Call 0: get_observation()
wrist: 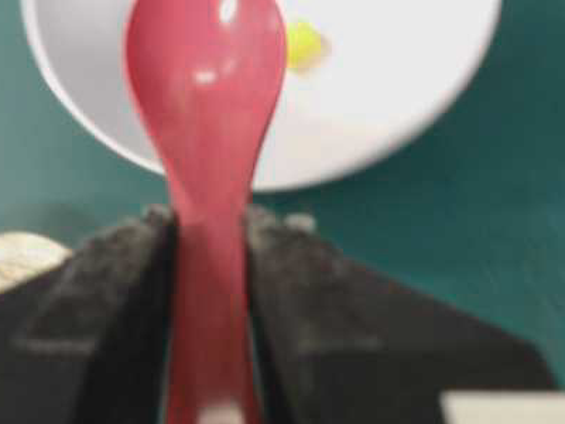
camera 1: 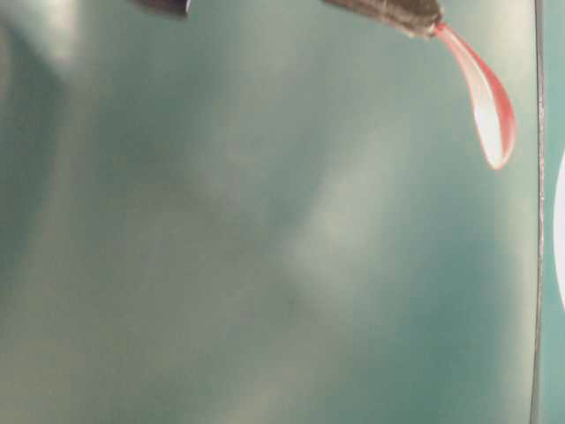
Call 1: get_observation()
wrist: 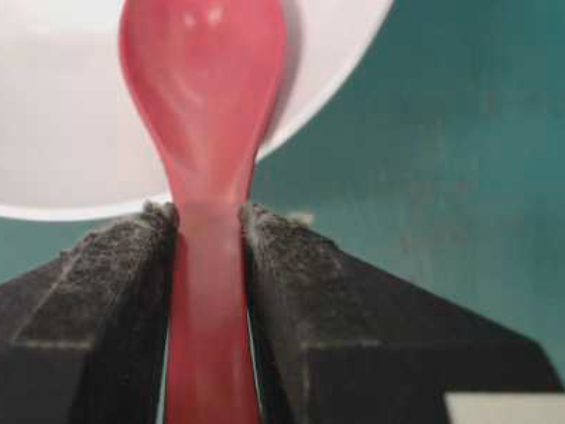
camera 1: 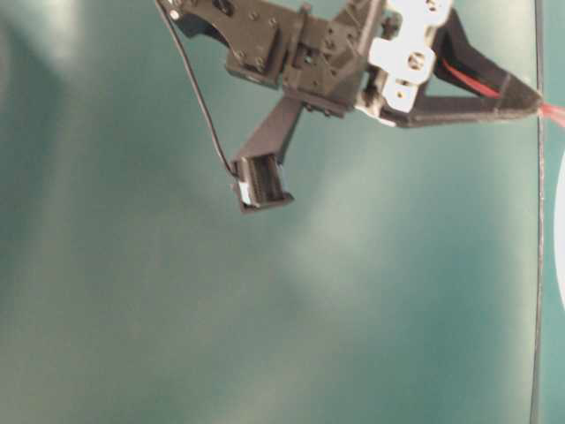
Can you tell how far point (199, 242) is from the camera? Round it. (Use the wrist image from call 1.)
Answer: Approximately 6 inches
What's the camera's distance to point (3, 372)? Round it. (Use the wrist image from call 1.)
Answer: Approximately 3 inches
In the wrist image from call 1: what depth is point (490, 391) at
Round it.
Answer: Approximately 3 inches
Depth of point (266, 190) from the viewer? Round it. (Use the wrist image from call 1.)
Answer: Approximately 11 inches
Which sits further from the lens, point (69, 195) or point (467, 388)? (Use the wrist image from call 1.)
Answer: Point (69, 195)
